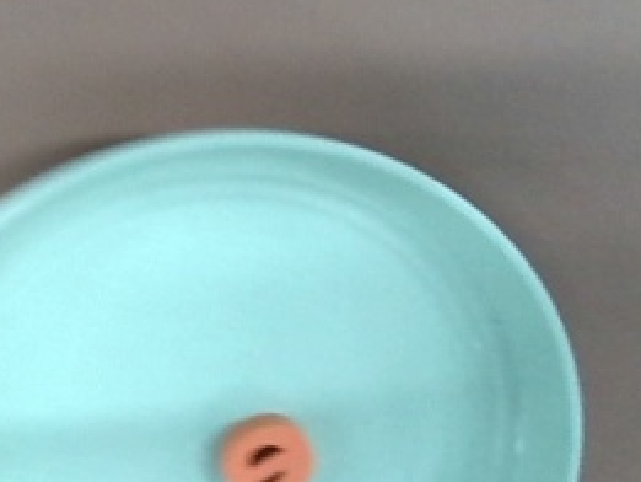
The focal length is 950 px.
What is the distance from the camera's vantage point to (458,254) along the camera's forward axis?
0.253 meters

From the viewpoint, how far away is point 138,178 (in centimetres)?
22.7

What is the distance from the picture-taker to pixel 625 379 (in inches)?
11.72

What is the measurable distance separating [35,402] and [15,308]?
28 millimetres

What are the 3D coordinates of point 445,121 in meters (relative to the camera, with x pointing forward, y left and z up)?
(0.258, -0.032, 0.031)

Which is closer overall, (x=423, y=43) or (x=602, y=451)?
(x=423, y=43)

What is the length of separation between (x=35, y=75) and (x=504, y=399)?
0.154 metres

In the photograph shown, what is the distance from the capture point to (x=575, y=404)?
264mm

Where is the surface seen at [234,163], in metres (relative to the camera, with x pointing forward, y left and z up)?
(0.232, 0.021, 0.018)

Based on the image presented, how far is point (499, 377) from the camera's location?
271 mm

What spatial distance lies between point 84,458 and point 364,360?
3.22 inches

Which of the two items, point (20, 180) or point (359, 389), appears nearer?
point (20, 180)

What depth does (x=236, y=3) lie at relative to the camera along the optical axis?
0.235m

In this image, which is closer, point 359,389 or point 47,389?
point 47,389

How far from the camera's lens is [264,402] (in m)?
0.261

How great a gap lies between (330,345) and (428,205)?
4.8 cm

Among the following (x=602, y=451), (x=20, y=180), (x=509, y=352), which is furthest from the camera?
(x=602, y=451)

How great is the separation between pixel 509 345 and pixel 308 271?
0.060 m

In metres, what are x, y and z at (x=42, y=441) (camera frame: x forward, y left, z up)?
(0.246, 0.075, -0.054)

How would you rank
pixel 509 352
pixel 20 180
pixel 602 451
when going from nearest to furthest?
1. pixel 20 180
2. pixel 509 352
3. pixel 602 451

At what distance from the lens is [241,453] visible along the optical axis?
0.854ft

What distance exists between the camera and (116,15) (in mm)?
228

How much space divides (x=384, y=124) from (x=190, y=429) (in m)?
0.097
